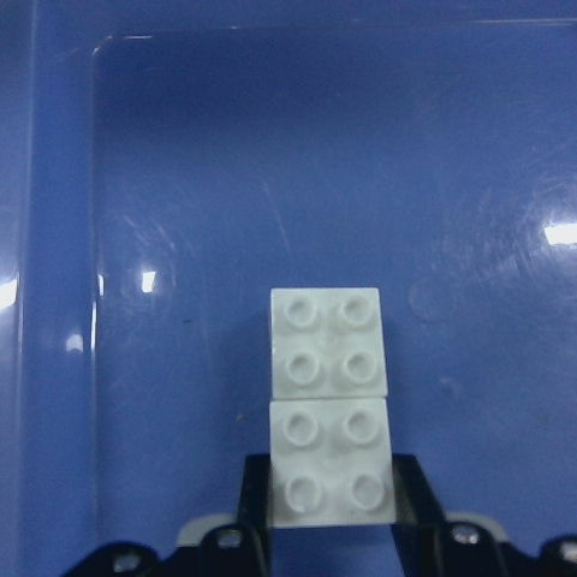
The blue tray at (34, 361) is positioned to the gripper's left.
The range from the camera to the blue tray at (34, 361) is 14.7 centimeters.
